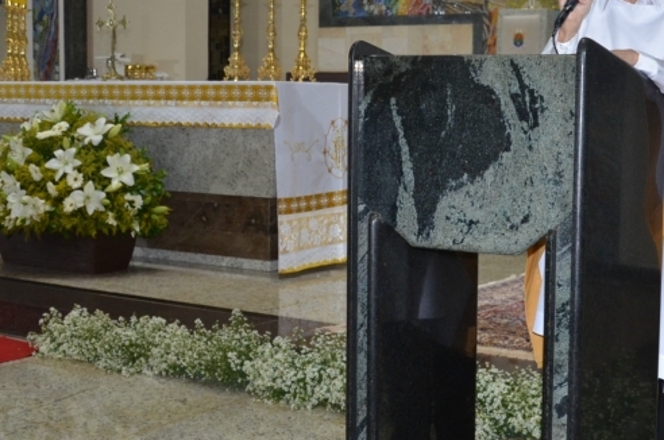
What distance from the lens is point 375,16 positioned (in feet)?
35.3

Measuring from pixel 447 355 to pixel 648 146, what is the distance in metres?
0.62

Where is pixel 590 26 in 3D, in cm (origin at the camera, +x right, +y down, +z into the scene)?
(57, -43, 243)

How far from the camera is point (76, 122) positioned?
6093mm

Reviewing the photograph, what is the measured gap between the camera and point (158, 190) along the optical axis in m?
5.99

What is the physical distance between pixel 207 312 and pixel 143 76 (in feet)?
8.07

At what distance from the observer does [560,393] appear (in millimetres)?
1973

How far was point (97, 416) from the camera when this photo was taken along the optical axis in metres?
3.69

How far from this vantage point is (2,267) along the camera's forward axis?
20.0ft

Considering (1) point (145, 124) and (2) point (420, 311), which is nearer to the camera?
(2) point (420, 311)

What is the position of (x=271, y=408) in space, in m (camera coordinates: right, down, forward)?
(-0.19, 0.62, 3.76)

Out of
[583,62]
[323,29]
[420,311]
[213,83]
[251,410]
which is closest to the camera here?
[583,62]

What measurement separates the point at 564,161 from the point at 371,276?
1.50 feet

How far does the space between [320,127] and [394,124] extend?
3959 mm

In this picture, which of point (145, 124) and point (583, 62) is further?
point (145, 124)

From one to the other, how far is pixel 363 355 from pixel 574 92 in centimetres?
68

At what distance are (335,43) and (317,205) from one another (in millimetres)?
5342

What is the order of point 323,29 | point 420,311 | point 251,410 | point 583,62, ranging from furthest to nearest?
point 323,29
point 251,410
point 420,311
point 583,62

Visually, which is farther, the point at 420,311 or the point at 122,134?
the point at 122,134

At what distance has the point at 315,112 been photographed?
6.02 metres

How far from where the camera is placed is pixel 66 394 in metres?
3.96

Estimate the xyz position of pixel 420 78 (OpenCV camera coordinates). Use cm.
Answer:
(16, -26, 209)

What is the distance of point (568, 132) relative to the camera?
192cm
